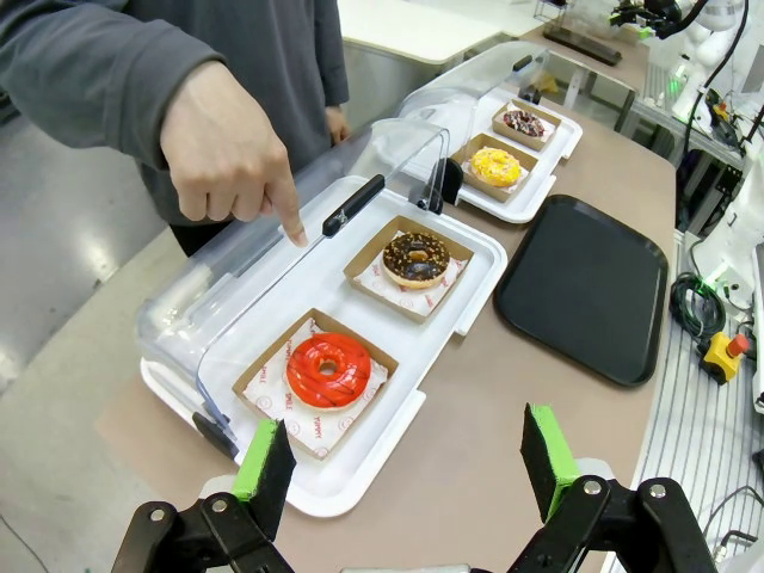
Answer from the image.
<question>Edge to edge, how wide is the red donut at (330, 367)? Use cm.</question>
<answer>The red donut at (330, 367): about 9.3 cm.</answer>
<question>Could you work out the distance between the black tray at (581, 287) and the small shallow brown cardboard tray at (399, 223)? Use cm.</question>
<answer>They're about 30.1 cm apart.</answer>
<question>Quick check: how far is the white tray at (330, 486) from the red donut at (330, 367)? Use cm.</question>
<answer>About 13.6 cm.</answer>
